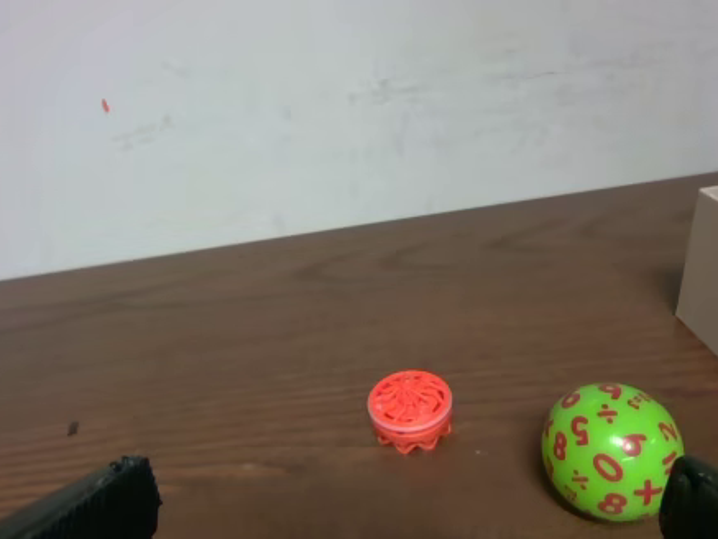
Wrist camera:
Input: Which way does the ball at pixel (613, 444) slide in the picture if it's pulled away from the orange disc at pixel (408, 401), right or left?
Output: right
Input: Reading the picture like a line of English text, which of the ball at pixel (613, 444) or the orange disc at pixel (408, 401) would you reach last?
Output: the ball
